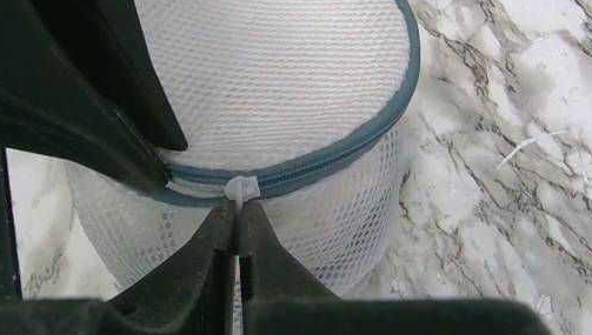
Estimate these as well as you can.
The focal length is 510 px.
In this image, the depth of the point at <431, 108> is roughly 29.7 cm.
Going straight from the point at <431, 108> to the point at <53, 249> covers 24.7 cm.
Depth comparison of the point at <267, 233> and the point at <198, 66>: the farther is the point at <198, 66>.
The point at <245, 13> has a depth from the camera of 20.1 cm.
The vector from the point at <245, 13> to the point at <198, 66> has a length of 3.3 cm.
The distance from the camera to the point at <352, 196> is 18.9 cm.
